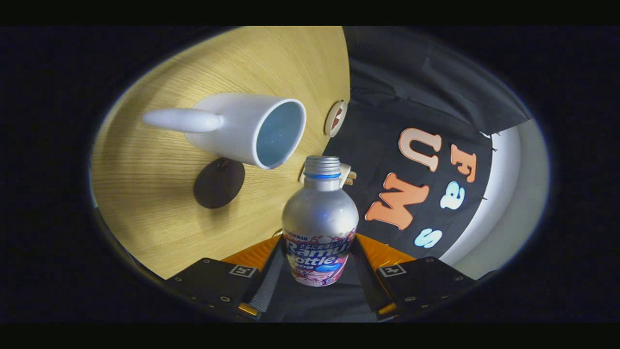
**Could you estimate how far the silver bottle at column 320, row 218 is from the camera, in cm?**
10.5 cm

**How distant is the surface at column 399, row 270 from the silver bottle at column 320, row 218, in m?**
0.068 m

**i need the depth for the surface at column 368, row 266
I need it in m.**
0.083 m

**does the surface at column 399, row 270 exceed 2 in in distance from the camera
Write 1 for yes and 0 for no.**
1

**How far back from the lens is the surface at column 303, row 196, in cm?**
11.6 cm

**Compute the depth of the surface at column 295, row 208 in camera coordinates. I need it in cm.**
11.3 cm

